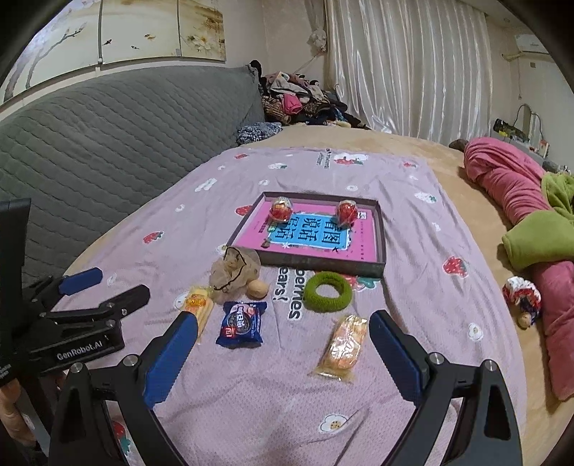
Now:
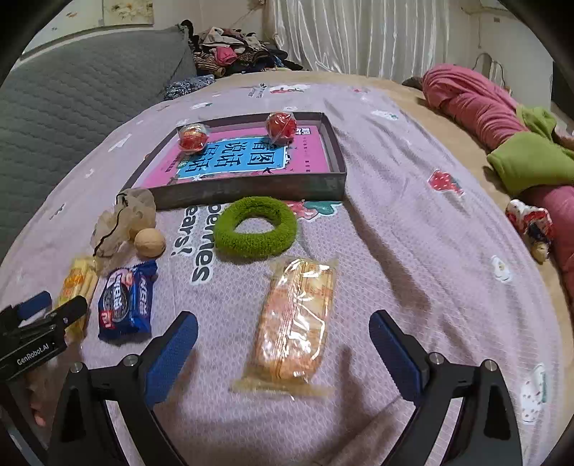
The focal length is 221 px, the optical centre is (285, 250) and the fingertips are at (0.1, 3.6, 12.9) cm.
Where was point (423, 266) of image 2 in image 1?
[419, 326]
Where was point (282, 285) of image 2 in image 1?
[343, 327]
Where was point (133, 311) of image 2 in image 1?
[255, 330]
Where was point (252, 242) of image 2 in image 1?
[328, 302]
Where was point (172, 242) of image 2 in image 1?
[273, 291]
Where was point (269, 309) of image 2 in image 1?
[335, 337]
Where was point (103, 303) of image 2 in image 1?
[226, 322]
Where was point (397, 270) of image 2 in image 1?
[402, 326]
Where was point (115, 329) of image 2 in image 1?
[234, 339]
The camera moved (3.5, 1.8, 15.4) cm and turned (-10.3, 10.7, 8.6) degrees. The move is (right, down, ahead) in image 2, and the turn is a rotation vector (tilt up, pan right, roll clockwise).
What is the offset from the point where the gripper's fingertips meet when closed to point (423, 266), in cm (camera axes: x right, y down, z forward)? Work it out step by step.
Same point in image 1: (419, 326)
Lens distortion: too large to triangulate
Estimated depth ≈ 16.6 cm
Right of the camera ≈ 12.1 cm
Down from the camera ≈ 1.4 cm
From the fingertips = (right, down, depth) - fingertips = (12.1, 1.4, 16.6) - (0.1, 3.6, 12.9) = (12.0, -2.2, 3.7) cm
Between the fingers? no
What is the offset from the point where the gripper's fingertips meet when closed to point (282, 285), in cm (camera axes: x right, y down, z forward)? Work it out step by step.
Same point in image 1: (343, 327)
Lens distortion: too large to triangulate
Estimated depth ≈ 13.7 cm
Right of the camera = (x - centre x) * depth / focal length = (282 - 285) * 13.7 / 221 = -0.2 cm
Down from the camera = (y - centre y) * depth / focal length = (285 - 250) * 13.7 / 221 = 2.2 cm
From the fingertips = (right, down, depth) - fingertips = (-0.2, 2.2, 13.7) - (0.1, 3.6, 12.9) = (-0.3, -1.4, 0.8) cm
Between the fingers? maybe
